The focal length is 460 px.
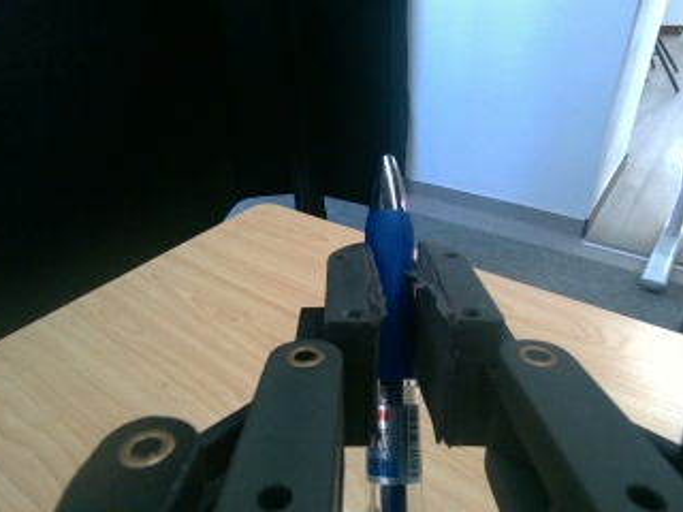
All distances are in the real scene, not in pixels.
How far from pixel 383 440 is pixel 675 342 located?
40.2cm

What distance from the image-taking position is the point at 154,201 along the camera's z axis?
3.922ft

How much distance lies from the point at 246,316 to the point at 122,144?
2.722 feet

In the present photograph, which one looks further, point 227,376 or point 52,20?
point 52,20

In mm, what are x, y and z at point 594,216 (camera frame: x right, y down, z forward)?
(1018, -159, 1832)

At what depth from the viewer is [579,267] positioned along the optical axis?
1581mm

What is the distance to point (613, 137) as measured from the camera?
1.694 metres

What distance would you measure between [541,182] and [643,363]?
59.67 inches

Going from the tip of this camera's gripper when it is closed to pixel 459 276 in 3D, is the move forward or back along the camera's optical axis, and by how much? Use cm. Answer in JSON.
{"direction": "back", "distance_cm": 2.3}

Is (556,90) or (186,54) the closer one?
(186,54)

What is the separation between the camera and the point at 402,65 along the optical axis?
1.664 meters

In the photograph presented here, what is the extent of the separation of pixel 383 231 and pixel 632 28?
1664mm

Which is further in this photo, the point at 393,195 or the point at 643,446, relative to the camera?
the point at 393,195

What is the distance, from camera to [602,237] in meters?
1.715

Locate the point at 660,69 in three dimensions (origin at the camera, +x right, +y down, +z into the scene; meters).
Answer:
(2.693, -1.577, 3.816)

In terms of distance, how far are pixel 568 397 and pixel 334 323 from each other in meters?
0.036

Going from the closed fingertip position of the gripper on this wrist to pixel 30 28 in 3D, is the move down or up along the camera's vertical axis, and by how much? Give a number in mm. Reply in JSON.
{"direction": "up", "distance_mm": 435}

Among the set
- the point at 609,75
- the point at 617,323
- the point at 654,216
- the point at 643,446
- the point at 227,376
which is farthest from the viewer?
the point at 654,216

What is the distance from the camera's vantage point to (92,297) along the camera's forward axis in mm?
491

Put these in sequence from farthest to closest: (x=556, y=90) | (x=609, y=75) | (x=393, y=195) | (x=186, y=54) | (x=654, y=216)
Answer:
(x=654, y=216), (x=556, y=90), (x=609, y=75), (x=186, y=54), (x=393, y=195)

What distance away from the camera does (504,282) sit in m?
0.468

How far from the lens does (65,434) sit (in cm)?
34.4

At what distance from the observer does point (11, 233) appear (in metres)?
0.950

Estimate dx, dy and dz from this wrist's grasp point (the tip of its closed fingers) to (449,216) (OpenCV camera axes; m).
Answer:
(0.442, -0.175, 1.827)

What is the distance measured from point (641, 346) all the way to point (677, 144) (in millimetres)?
2743

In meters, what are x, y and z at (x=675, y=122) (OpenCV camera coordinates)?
(2.065, -0.825, 2.792)

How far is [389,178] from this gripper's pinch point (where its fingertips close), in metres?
0.028
